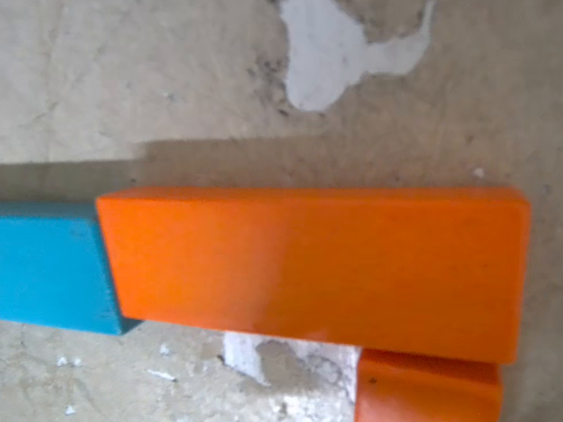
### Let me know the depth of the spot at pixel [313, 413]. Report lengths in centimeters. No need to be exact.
Around 10 cm.

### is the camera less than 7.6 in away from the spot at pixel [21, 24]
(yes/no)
yes

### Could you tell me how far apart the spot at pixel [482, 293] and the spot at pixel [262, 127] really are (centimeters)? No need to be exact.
Around 6 cm.

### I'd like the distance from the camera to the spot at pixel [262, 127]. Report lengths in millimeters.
Maybe 89 mm.

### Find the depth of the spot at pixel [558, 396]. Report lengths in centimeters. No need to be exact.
Roughly 7 cm.

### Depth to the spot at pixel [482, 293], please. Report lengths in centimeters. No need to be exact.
The camera is 6 cm from the spot at pixel [482, 293].

